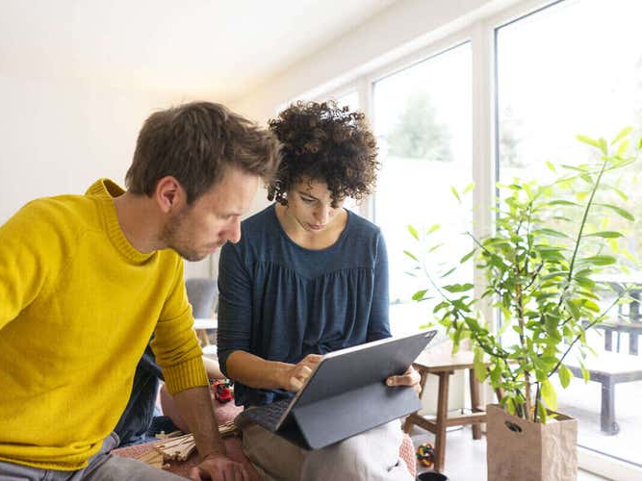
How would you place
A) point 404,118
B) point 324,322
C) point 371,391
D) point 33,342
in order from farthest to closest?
point 404,118 → point 324,322 → point 371,391 → point 33,342

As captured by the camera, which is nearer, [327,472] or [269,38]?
[327,472]

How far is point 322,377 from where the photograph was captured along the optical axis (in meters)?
1.02

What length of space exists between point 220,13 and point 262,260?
2765mm

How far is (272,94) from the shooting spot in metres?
5.23

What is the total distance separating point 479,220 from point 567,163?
0.55 meters

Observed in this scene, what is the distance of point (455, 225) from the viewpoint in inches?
128

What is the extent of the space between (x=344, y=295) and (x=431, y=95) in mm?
2359

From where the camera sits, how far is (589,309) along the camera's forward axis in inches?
69.8

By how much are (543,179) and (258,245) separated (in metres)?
1.77

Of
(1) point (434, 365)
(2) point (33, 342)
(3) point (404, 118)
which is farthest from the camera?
(3) point (404, 118)

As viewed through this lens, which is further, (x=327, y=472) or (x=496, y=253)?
(x=496, y=253)

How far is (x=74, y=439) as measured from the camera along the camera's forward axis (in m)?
1.06

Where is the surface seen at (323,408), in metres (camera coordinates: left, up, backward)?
(-0.01, -0.33, -1.12)

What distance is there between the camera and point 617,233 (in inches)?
65.5

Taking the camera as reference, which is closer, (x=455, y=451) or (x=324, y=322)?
(x=324, y=322)

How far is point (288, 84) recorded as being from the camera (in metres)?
4.94

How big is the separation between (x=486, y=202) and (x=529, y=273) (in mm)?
1197

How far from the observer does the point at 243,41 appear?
429 centimetres

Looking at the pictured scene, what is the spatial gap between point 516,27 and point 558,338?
185 centimetres

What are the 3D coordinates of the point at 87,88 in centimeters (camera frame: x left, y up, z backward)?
(233, 151, -568)

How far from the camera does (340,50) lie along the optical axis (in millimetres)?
4165

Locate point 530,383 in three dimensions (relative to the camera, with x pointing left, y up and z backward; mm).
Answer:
(-680, -463, -1858)
